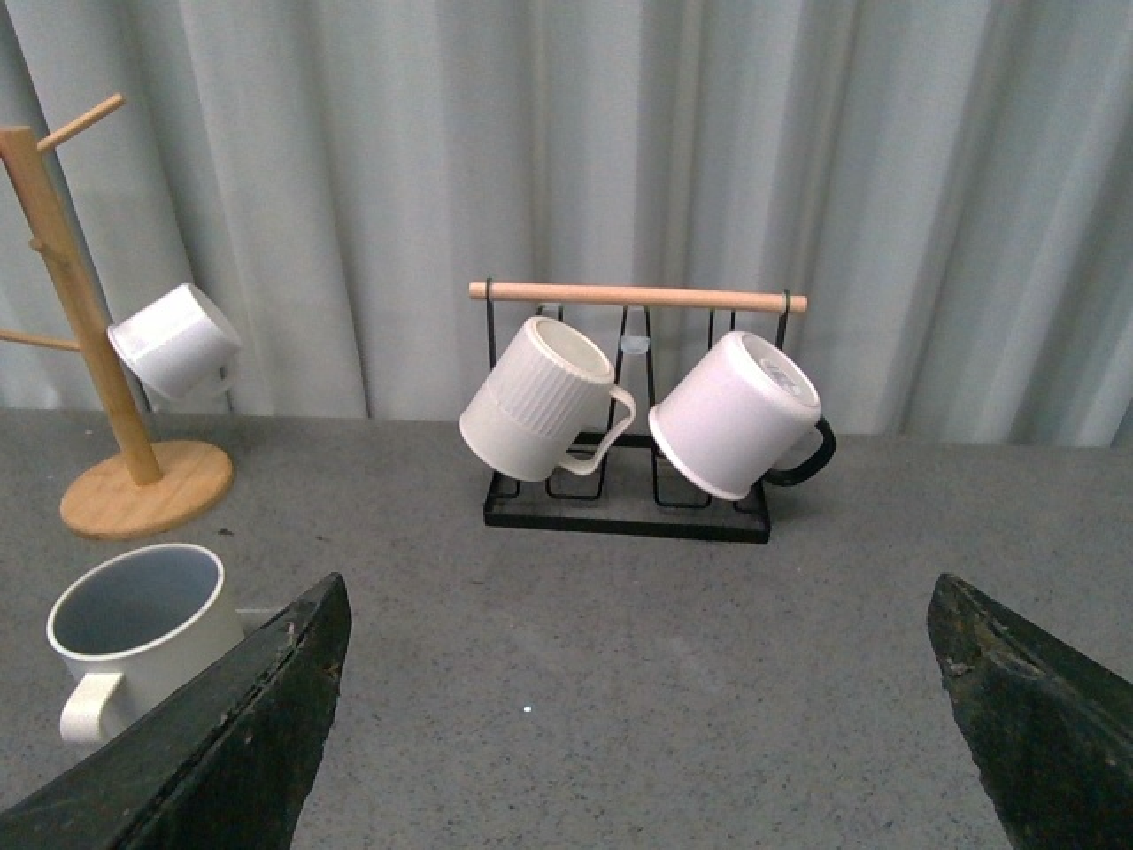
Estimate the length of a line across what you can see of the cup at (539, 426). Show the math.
Actual span ≈ 11.2 cm
Edges: (507, 473), (595, 347)
Span in the image = √((595 − 507)² + (473 − 347)²) = 154 px
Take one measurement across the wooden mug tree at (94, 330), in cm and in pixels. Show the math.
Actual span ≈ 28.5 cm
Edges: (39, 141), (154, 531)
Span in the image = √((154 − 39)² + (531 − 141)²) = 407 px
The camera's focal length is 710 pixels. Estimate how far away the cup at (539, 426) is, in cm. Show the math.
Depth = focal length × actual span ÷ span in the image = 710 × 11.2 ÷ 154 = 51.6 cm
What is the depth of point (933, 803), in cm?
36.3
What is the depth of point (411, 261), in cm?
62.7
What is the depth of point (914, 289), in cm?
61.7
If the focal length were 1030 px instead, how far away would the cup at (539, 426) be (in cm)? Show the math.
Depth = focal length × actual span ÷ span in the image = 1030 × 11.2 ÷ 154 = 74.9 cm
